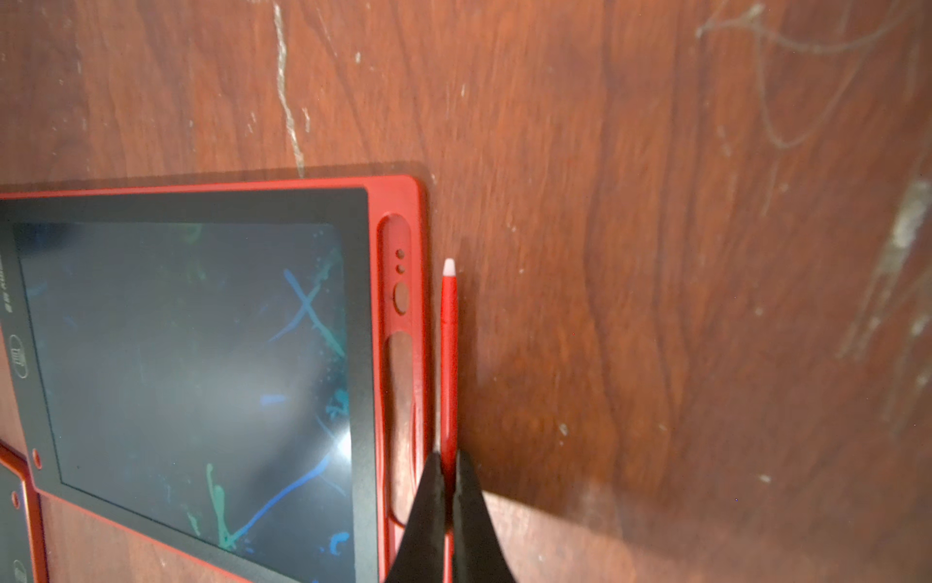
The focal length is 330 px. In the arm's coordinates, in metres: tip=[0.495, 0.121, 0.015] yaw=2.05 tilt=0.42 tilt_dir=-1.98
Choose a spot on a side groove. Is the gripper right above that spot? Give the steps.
Side groove: pixel (400, 403)
Where the gripper would land: (454, 475)
Error right in the picture ≈ -0.017 m
Error up in the picture ≈ 0.019 m
Picture right, in the arm's axes = (cos(yaw), sin(yaw)) = (cos(2.05), sin(2.05)) = (-0.461, 0.887)
Picture up, in the arm's axes = (-sin(yaw), cos(yaw)) = (-0.887, -0.461)
Move = error right × picture right + error up × picture up = -0.017 × (-0.461, 0.887) + 0.019 × (-0.887, -0.461) = (-0.009, -0.024) m
Goal = tip + move = (0.495, 0.121) + (-0.009, -0.024) = (0.486, 0.097) m
Distance to move = √((-0.009)² + (-0.024)²) = 0.026 m
Lined up (within 0.02 m)? 0.026 ≥ 0.02, so no
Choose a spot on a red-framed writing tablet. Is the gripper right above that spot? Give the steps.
Red-framed writing tablet: pixel (187, 353)
Where the gripper would land: (454, 475)
Error right in the picture ≈ -0.101 m
Error up in the picture ≈ 0.024 m
Picture right, in the arm's axes = (cos(yaw), sin(yaw)) = (cos(2.05), sin(2.05)) = (-0.461, 0.887)
Picture up, in the arm's axes = (-sin(yaw), cos(yaw)) = (-0.887, -0.461)
Move = error right × picture right + error up × picture up = -0.101 × (-0.461, 0.887) + 0.024 × (-0.887, -0.461) = (0.025, -0.101) m
Goal = tip + move = (0.495, 0.121) + (0.025, -0.101) = (0.520, 0.020) m
Distance to move = √(0.025² + (-0.101)²) = 0.104 m
Lined up (within 0.02 m)? 0.104 ≥ 0.02, so no
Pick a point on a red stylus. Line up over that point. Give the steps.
Red stylus: pixel (449, 364)
Where the gripper would land: (454, 475)
Error right in the picture ≈ 0.000 m
Error up in the picture ≈ 0.034 m
Picture right, in the arm's axes = (cos(yaw), sin(yaw)) = (cos(2.05), sin(2.05)) = (-0.461, 0.887)
Picture up, in the arm's axes = (-sin(yaw), cos(yaw)) = (-0.887, -0.461)
Move = error right × picture right + error up × picture up = 0.000 × (-0.461, 0.887) + 0.034 × (-0.887, -0.461) = (-0.030, -0.016) m
Goal = tip + move = (0.495, 0.121) + (-0.030, -0.016) = (0.465, 0.105) m
Distance to move = √((-0.030)² + (-0.016)²) = 0.034 m
Already lined up (within 0.02 m)? 0.034 ≥ 0.02, so no
